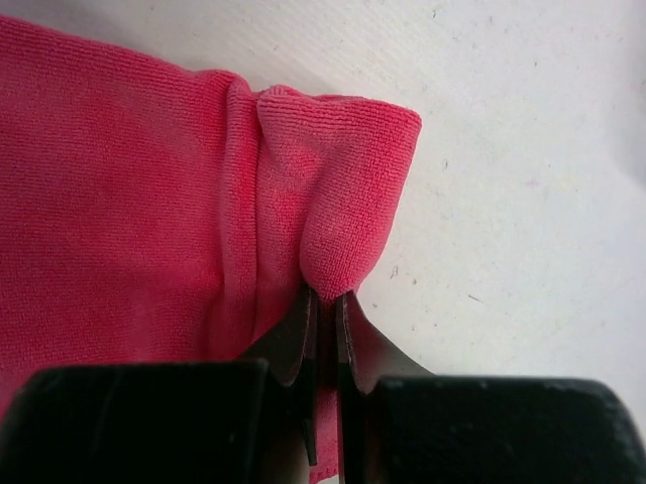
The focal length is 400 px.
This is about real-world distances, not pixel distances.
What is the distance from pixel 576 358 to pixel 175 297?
29.7 centimetres

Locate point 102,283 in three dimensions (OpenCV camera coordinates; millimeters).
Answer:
(-80, 12, 138)

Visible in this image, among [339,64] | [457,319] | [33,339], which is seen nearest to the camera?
[33,339]

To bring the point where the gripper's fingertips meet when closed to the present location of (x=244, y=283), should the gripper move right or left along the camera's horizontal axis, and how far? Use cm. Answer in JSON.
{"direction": "left", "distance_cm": 3.1}

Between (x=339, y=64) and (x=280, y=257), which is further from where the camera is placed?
(x=339, y=64)

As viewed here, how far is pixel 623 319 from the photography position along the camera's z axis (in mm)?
326

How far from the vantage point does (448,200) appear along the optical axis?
0.22 meters

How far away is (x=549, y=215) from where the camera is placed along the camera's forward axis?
26.4cm

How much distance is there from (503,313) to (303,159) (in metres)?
0.18

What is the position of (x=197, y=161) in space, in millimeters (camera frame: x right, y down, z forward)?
(-49, -32, 145)

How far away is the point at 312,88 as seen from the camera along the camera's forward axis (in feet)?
0.58

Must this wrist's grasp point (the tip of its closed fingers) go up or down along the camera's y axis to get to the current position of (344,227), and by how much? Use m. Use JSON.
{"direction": "up", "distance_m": 0.025}

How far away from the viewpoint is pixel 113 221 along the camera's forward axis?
13.7 centimetres

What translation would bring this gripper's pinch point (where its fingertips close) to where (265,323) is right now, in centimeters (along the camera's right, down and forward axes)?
(-2.4, 1.1, 0.4)

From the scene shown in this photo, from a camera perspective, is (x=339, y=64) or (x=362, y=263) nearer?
(x=362, y=263)

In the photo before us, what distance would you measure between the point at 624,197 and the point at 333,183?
0.28 meters

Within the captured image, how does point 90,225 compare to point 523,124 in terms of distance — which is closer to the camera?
point 90,225

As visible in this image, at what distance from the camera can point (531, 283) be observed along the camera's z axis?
26.4cm

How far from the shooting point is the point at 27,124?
121mm

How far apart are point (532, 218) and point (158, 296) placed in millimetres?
226

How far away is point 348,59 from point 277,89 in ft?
0.21

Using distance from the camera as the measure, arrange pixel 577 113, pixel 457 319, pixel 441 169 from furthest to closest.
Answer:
pixel 577 113 → pixel 457 319 → pixel 441 169

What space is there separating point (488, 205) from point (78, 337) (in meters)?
0.21

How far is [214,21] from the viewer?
0.15 meters

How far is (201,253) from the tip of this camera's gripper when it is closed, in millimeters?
51

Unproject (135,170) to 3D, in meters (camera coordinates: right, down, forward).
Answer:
(-0.068, -0.027, 0.137)

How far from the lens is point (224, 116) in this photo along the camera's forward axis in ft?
0.47
